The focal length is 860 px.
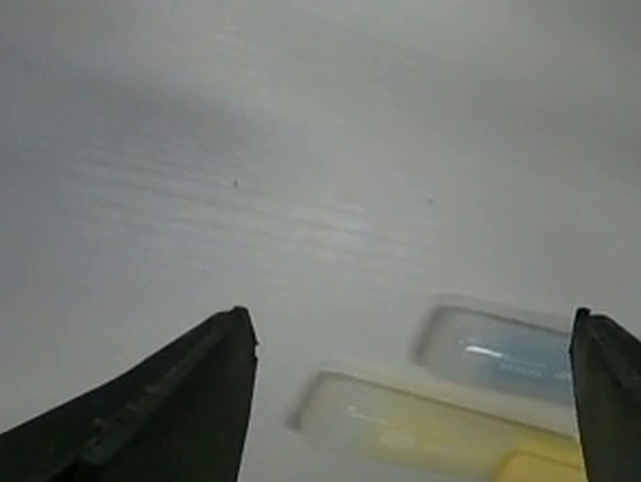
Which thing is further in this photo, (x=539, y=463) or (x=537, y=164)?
(x=539, y=463)

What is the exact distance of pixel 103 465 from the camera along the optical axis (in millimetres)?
88

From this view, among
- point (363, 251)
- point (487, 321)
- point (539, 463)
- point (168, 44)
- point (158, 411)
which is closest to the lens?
point (158, 411)

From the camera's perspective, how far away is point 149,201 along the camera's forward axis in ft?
0.717

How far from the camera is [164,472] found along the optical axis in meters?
0.105

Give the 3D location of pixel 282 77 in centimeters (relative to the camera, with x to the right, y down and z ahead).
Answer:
(-0.9, -4.0, 21.4)

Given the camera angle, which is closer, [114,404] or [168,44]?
[114,404]

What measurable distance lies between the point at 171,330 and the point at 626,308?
15.7 centimetres

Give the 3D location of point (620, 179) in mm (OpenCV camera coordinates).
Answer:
(96, -20, 264)

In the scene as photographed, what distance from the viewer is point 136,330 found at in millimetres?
233

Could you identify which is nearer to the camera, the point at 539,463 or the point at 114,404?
the point at 114,404

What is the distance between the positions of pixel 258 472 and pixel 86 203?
10.3cm

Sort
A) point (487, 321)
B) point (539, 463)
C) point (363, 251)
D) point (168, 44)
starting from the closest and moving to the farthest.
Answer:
point (168, 44)
point (363, 251)
point (487, 321)
point (539, 463)

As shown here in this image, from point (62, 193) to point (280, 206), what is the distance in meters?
0.053

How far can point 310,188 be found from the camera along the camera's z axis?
23.1 cm

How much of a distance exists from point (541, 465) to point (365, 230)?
0.117 meters

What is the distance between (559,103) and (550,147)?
0.045 ft

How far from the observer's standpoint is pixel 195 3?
0.657 feet

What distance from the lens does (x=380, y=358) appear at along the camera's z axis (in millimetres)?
264

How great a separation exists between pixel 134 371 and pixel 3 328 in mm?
117

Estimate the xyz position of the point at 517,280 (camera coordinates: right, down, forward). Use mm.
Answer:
(63, 13, 269)

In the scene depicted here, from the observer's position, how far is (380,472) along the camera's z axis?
28.7 cm

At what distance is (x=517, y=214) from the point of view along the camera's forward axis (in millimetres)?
257
